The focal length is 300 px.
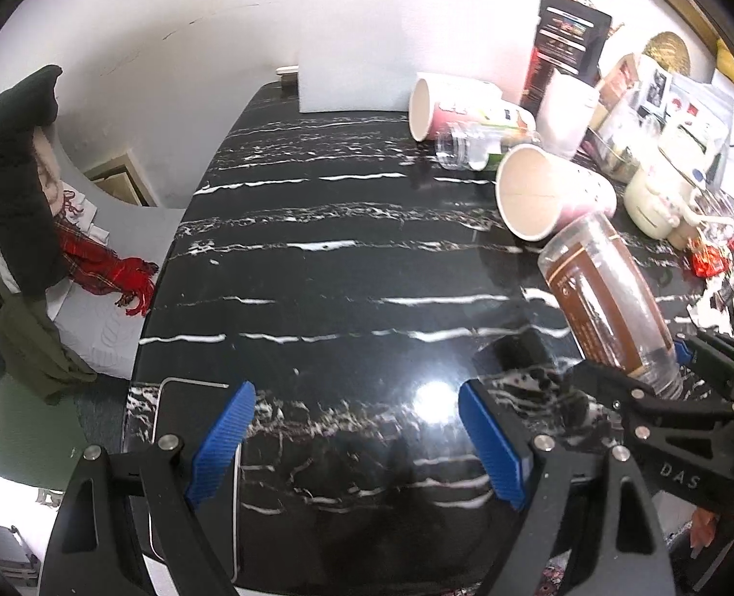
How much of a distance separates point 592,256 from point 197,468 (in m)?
0.195

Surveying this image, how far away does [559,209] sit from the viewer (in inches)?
8.08

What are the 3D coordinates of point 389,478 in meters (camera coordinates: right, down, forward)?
(0.015, 0.116, 0.165)

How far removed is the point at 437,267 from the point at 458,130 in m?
0.165

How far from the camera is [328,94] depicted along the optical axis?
0.378 m

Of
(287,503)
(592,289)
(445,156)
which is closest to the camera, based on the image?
(592,289)

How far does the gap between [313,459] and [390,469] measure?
50 millimetres

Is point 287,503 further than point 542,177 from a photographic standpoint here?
No

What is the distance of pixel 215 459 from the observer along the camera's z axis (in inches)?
2.90

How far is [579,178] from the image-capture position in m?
0.212

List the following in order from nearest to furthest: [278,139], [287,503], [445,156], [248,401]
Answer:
[248,401]
[287,503]
[445,156]
[278,139]

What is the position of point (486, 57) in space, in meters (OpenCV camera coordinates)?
(0.181, -0.357, 0.308)

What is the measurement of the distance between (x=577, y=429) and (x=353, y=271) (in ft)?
0.749

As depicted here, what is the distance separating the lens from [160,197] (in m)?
0.743

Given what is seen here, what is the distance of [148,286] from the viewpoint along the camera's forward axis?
569 millimetres

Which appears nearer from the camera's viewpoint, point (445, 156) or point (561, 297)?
point (561, 297)

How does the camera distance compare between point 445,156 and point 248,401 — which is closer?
point 248,401

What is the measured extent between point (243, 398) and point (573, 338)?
0.834 feet

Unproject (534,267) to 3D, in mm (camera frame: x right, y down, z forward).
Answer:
(160, -29, 251)

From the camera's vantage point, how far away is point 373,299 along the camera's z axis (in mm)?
231

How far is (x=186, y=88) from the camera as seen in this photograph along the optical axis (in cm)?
47.3

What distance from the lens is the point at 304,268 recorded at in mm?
245

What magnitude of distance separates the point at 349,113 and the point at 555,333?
40.9 cm
